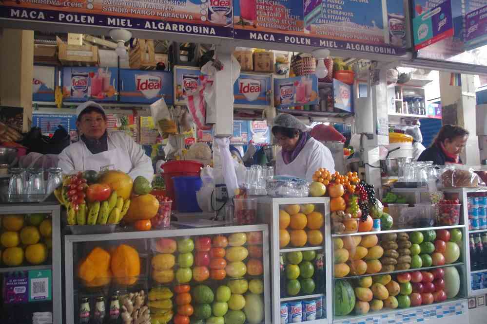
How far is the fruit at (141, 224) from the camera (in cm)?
169.2
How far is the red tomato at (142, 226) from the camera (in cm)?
169.2
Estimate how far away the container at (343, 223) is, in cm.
203.1
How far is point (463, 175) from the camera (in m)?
2.475
